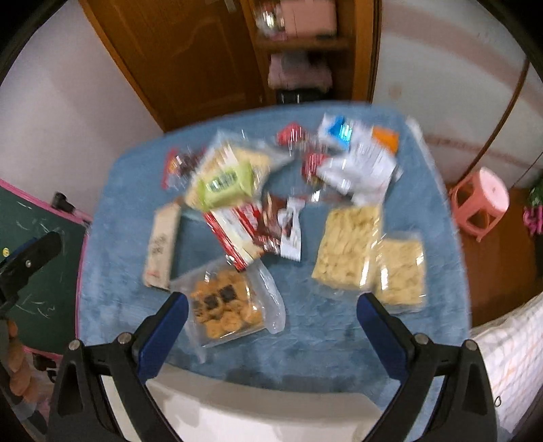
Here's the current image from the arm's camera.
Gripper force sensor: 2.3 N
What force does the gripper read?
The gripper force sensor reads 2.3 N.
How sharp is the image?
The image is somewhat soft, with little fine detail.
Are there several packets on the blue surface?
Yes, there are several.
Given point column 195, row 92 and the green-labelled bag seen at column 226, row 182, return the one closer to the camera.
The green-labelled bag seen at column 226, row 182, I think.
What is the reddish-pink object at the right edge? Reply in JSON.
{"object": "stool"}
